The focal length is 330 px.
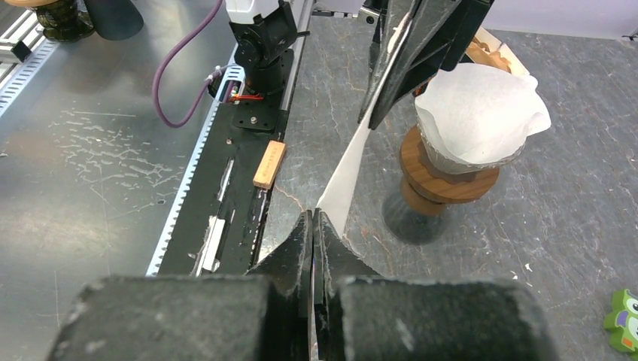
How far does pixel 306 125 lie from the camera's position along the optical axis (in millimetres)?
532

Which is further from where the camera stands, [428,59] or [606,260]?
[606,260]

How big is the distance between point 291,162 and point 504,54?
33.1 centimetres

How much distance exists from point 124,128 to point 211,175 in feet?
0.580

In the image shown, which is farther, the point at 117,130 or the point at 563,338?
the point at 117,130

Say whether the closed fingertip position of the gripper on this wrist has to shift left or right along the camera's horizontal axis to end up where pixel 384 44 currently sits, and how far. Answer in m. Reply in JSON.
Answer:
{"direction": "right", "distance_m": 0.038}

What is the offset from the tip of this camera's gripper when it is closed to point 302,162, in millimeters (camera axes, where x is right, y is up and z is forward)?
(-22, 45, 347)

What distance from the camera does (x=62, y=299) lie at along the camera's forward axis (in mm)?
390

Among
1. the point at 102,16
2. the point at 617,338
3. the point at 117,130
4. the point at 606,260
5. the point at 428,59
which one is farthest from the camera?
the point at 102,16

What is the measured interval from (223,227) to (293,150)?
0.515ft

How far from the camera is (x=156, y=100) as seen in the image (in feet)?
1.346

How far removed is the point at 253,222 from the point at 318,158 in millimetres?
140

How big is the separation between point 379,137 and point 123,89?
1.474ft

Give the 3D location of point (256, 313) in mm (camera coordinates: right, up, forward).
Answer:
(-6, -13, 32)

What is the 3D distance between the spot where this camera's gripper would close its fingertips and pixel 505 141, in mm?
203

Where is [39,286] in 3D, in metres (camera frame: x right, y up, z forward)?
(-0.342, -0.130, 0.397)

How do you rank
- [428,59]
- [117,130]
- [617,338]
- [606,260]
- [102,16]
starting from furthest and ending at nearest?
1. [102,16]
2. [117,130]
3. [606,260]
4. [617,338]
5. [428,59]

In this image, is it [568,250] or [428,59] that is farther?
[568,250]

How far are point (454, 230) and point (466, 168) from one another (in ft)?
0.631

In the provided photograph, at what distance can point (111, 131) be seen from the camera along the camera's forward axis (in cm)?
51.9

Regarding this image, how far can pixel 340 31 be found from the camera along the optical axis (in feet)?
2.156

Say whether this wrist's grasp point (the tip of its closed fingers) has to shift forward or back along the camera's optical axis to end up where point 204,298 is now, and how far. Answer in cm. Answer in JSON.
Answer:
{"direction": "back", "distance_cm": 11.7}

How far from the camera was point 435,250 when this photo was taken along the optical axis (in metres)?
0.429

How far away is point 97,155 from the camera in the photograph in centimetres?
49.5

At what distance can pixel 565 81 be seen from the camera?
1.939ft

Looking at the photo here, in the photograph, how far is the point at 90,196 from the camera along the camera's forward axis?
18.07 inches

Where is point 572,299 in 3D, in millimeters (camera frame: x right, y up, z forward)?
(316, -146, 399)
